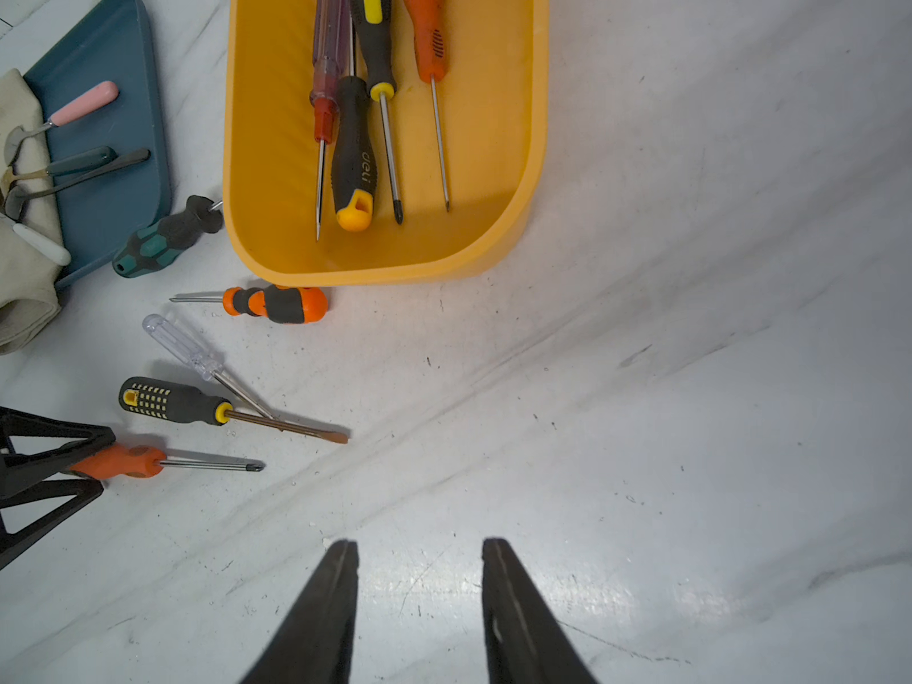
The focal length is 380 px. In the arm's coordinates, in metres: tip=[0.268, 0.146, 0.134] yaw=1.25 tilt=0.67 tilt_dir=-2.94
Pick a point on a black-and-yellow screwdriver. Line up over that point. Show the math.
Black-and-yellow screwdriver: at (374, 29)
Where the gripper would land: (502, 466)
Gap right in the image: about -0.065 m
Gap up in the image: about 0.234 m
Image right, in the arm's axes = (cos(yaw), sin(yaw)) = (cos(1.25), sin(1.25)) = (0.315, 0.949)
Image up, in the arm's axes = (-sin(yaw), cos(yaw)) = (-0.949, 0.315)
Move = gap right * image right + gap up * image up = -0.065 * (0.315, 0.949) + 0.234 * (-0.949, 0.315) = (-0.243, 0.012) m
Goal = tip + move = (0.268, 0.146) + (-0.243, 0.012) = (0.025, 0.158) m
Length of the move = sqrt((-0.243)^2 + 0.012^2) = 0.243 m
Lined up before moving (within 0.02 m)? 0.243 >= 0.02, so no
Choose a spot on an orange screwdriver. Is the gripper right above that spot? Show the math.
Orange screwdriver: at (139, 461)
Where the gripper would land: (502, 466)
Gap right in the image: about -0.271 m
Gap up in the image: about -0.014 m
Image right, in the arm's axes = (cos(yaw), sin(yaw)) = (cos(1.25), sin(1.25)) = (0.315, 0.949)
Image up, in the arm's axes = (-sin(yaw), cos(yaw)) = (-0.949, 0.315)
Move = gap right * image right + gap up * image up = -0.271 * (0.315, 0.949) + (-0.014) * (-0.949, 0.315) = (-0.072, -0.262) m
Goal = tip + move = (0.268, 0.146) + (-0.072, -0.262) = (0.196, -0.116) m
Length of the move = sqrt((-0.072)^2 + (-0.262)^2) = 0.272 m
Lined up (within 0.02 m)? 0.272 >= 0.02, so no
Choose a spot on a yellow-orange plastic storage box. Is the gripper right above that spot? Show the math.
Yellow-orange plastic storage box: at (492, 91)
Where the gripper would land: (502, 466)
Gap right in the image: about -0.001 m
Gap up in the image: about 0.196 m
Image right, in the arm's axes = (cos(yaw), sin(yaw)) = (cos(1.25), sin(1.25)) = (0.315, 0.949)
Image up, in the arm's axes = (-sin(yaw), cos(yaw)) = (-0.949, 0.315)
Move = gap right * image right + gap up * image up = -0.001 * (0.315, 0.949) + 0.196 * (-0.949, 0.315) = (-0.186, 0.061) m
Goal = tip + move = (0.268, 0.146) + (-0.186, 0.061) = (0.082, 0.207) m
Length of the move = sqrt((-0.186)^2 + 0.061^2) = 0.196 m
Lined up (within 0.02 m)? 0.196 >= 0.02, so no
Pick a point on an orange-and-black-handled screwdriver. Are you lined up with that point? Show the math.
Orange-and-black-handled screwdriver: at (287, 305)
Where the gripper would land: (502, 466)
Gap right in the image: about -0.126 m
Gap up in the image: about 0.087 m
Image right, in the arm's axes = (cos(yaw), sin(yaw)) = (cos(1.25), sin(1.25)) = (0.315, 0.949)
Image up, in the arm's axes = (-sin(yaw), cos(yaw)) = (-0.949, 0.315)
Move = gap right * image right + gap up * image up = -0.126 * (0.315, 0.949) + 0.087 * (-0.949, 0.315) = (-0.122, -0.092) m
Goal = tip + move = (0.268, 0.146) + (-0.122, -0.092) = (0.146, 0.054) m
Length of the move = sqrt((-0.122)^2 + (-0.092)^2) = 0.153 m
Lined up (within 0.02 m)? 0.153 >= 0.02, so no
